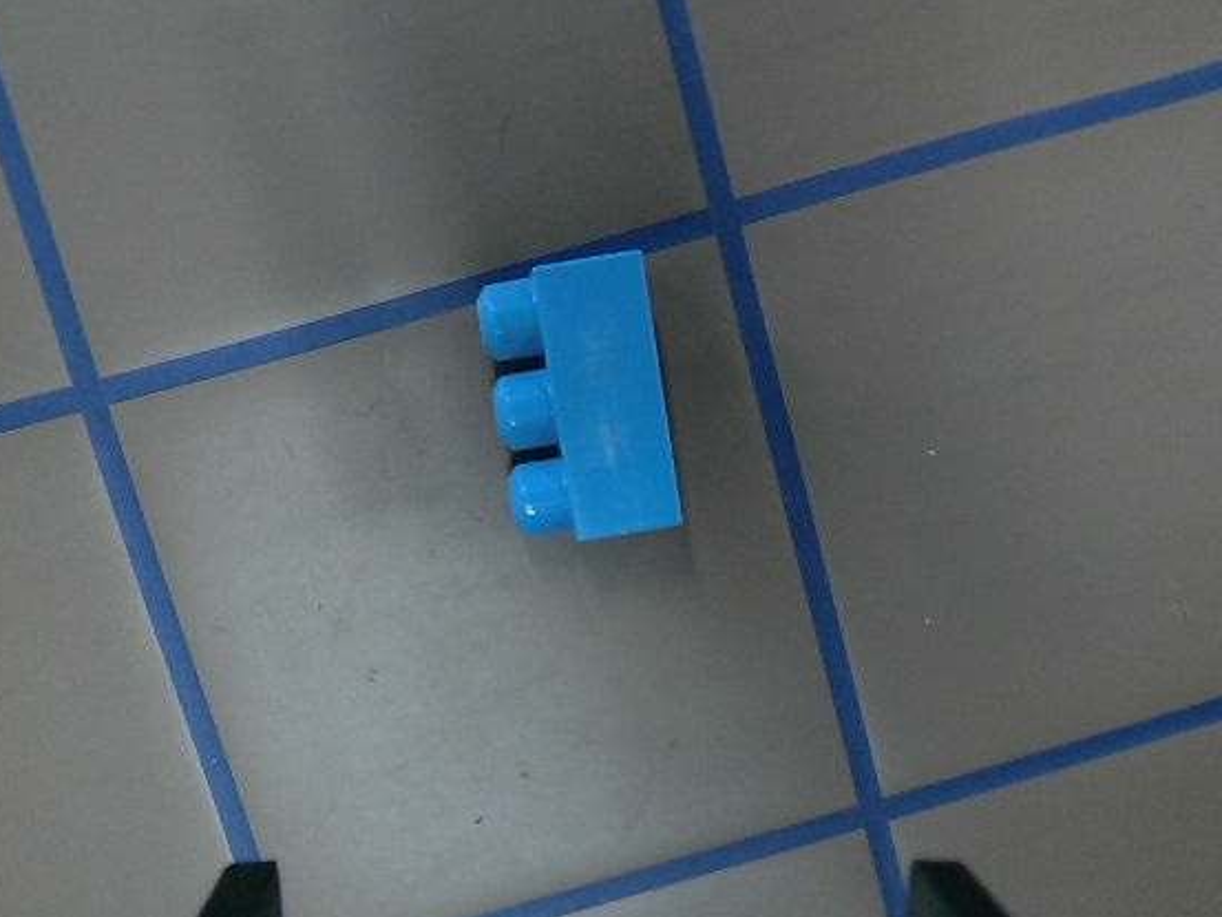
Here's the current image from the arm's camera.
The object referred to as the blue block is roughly 9.5 cm long.
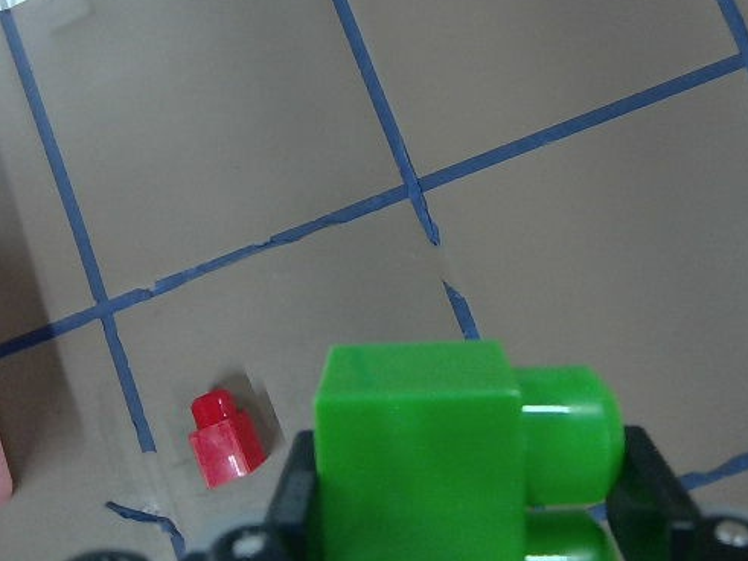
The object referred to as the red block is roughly 5.6 cm long.
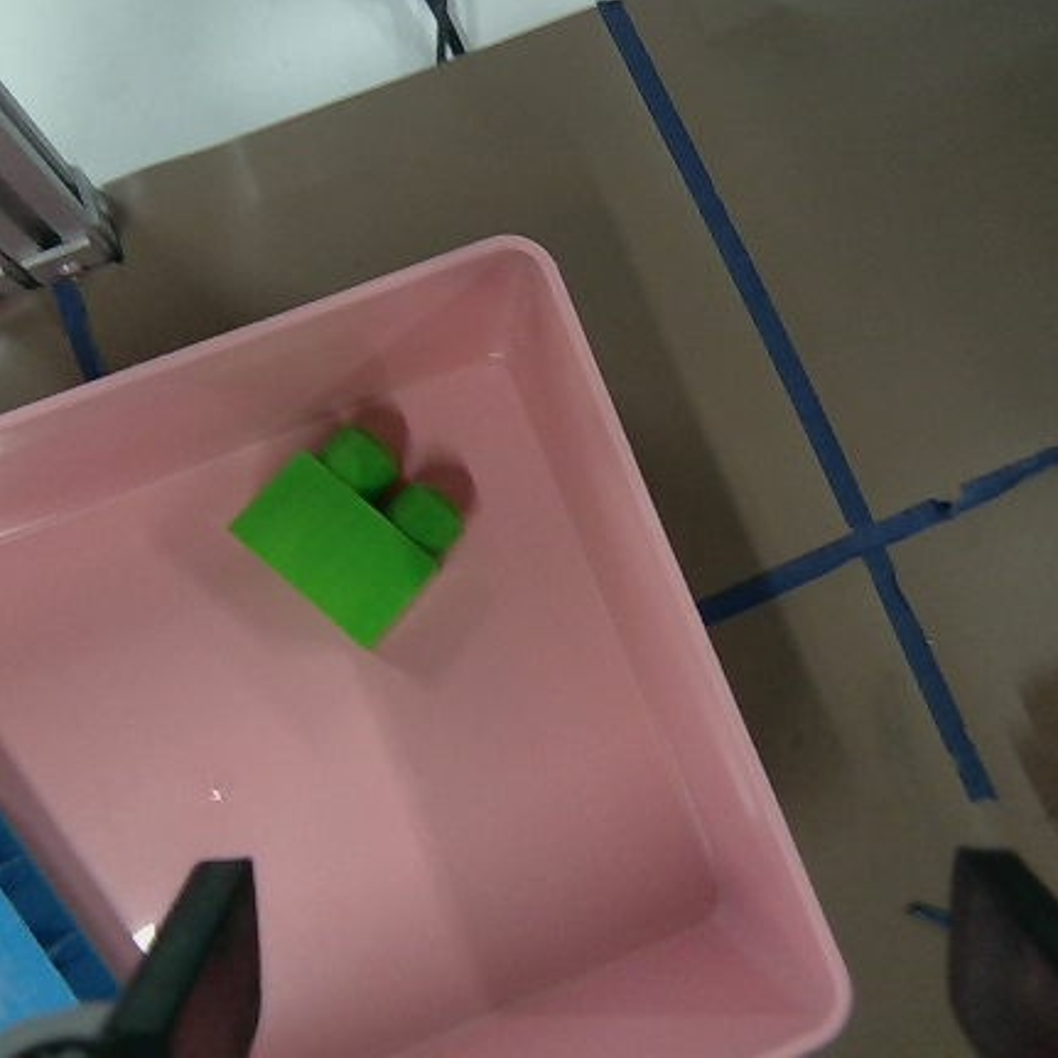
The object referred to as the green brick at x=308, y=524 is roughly 6.2 cm long.
